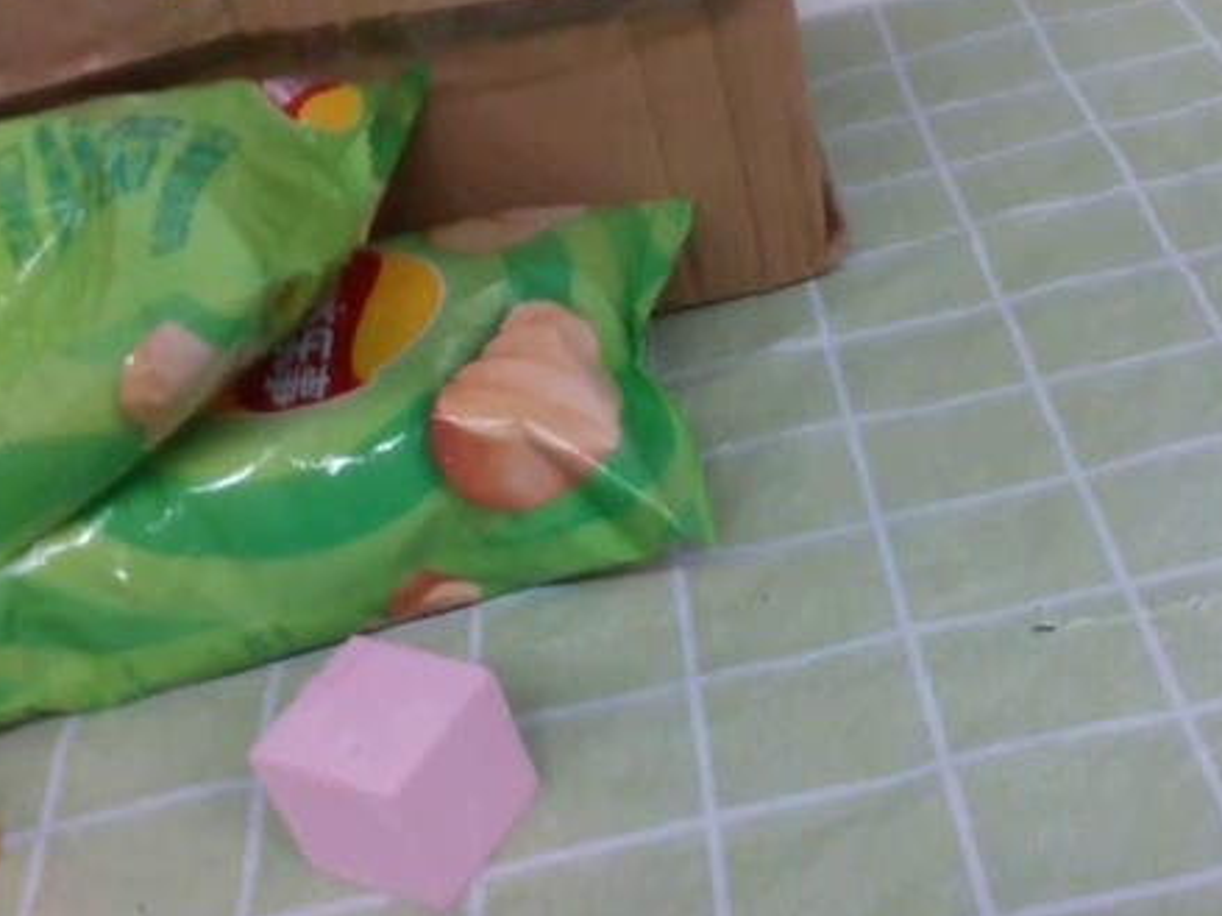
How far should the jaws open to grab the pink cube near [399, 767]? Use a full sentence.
In reality, the pink cube near [399, 767] is 4.9 cm wide.
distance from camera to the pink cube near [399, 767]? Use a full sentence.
Seen from the camera, the pink cube near [399, 767] lies at a depth of 31.2 cm.
